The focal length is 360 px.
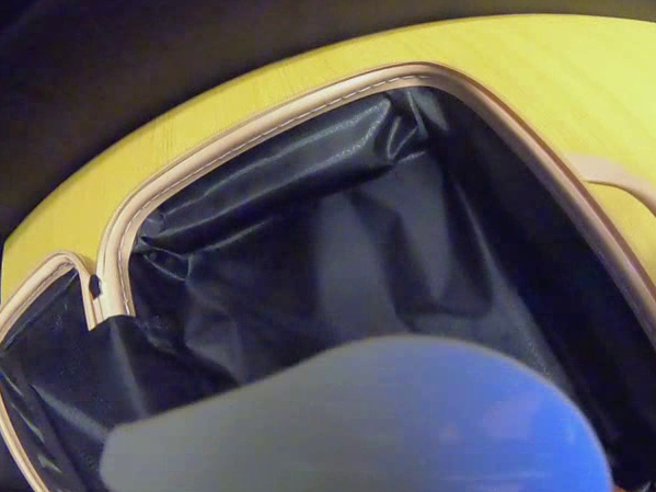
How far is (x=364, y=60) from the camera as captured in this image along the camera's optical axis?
0.951 feet

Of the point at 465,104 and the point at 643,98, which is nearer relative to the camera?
the point at 465,104

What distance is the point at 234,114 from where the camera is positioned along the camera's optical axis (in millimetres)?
291

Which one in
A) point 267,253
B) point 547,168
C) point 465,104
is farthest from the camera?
point 267,253

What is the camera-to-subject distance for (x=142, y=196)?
181 mm

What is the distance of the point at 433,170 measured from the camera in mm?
209

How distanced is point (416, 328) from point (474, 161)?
0.109 metres

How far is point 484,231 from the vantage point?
18.4cm

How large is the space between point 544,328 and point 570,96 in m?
0.252

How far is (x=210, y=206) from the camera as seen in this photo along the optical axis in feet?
0.648

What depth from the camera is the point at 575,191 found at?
4.59 inches

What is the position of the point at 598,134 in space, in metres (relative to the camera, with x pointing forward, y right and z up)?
(0.219, 0.219, 0.118)

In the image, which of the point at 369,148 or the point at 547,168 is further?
the point at 369,148

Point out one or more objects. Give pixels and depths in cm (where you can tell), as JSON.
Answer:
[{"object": "open suitcase", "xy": [387, 248], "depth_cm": 20.0}, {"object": "white bottle", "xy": [359, 490]}]

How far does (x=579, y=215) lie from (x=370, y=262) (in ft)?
0.385

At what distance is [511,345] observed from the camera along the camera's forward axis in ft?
0.524

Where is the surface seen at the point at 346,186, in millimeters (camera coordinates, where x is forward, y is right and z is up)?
(215, 10, 41)

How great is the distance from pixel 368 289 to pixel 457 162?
99 mm
